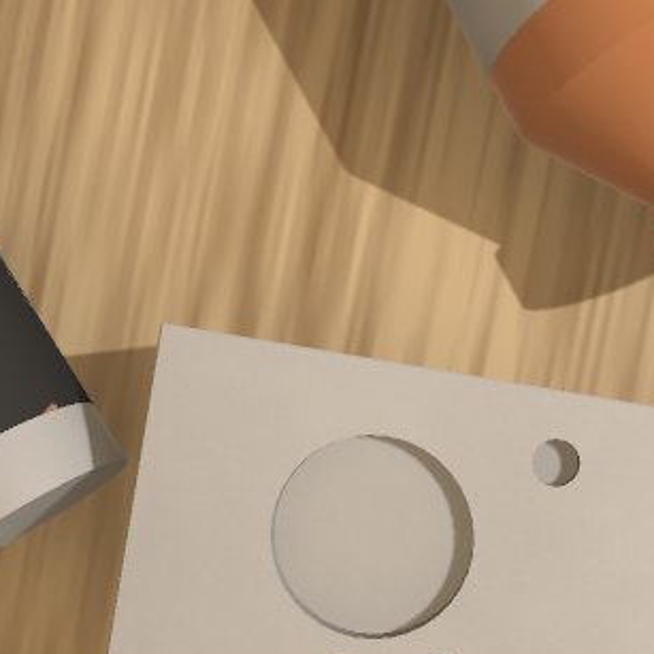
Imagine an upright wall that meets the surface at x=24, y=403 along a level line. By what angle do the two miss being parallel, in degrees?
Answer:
42 degrees
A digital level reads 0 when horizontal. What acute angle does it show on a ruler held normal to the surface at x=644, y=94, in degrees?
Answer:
47 degrees
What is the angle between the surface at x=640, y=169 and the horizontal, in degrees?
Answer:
65 degrees
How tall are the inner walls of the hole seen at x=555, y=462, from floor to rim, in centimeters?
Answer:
0.4 cm
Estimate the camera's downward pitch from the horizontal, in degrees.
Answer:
81 degrees
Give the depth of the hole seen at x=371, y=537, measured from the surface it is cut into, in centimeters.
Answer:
0.4 cm
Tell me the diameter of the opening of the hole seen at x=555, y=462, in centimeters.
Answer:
0.9 cm
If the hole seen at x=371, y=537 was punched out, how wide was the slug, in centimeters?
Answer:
3.9 cm
